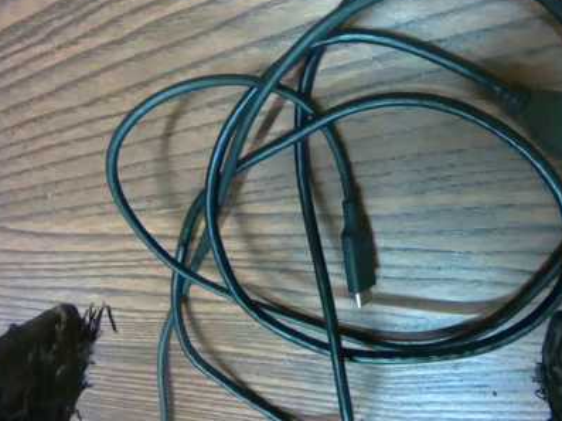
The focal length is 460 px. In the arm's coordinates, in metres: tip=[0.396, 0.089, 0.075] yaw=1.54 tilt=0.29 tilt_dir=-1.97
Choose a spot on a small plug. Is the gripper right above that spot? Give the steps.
Small plug: pixel (360, 255)
Going straight down, the gripper lands at: (384, 190)
Gap right in the picture ~ -0.007 m
Gap up in the picture ~ -0.025 m
Picture right, in the arm's axes = (cos(yaw), sin(yaw)) = (cos(1.54), sin(1.54)) = (0.031, 1.000)
Picture up, in the arm's axes = (-sin(yaw), cos(yaw)) = (-1.000, 0.031)
Move = gap right * picture right + gap up * picture up = -0.007 * (0.031, 1.000) + (-0.025) * (-1.000, 0.031) = (0.025, -0.008) m
Goal = tip + move = (0.396, 0.089) + (0.025, -0.008) = (0.421, 0.081) m
Distance to move = sqrt(0.025**2 + (-0.008)**2) = 0.026 m
Lined up (within 0.02 m)? 0.026 >= 0.02, so no
